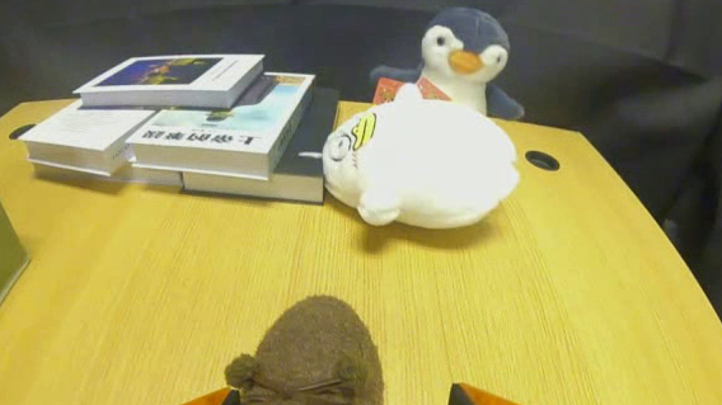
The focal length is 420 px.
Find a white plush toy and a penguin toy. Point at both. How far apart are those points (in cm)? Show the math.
White plush toy: pixel (416, 156), depth ≈ 36.6 cm
Penguin toy: pixel (467, 42), depth ≈ 40.1 cm
Offset in the image plane ≈ 17.7 cm
Depth offset = 40.1 - 36.6 = 3.5 cm
Straight-line distance = sqrt(offset in the image plane^2 + depth offset^2) = sqrt(17.7^2 + 3.5^2) = 18.0 cm
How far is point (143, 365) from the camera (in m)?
0.28
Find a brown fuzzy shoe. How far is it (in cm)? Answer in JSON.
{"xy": [309, 381], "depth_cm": 20.2}
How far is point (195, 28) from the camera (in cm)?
64.3
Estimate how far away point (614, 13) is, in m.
0.53
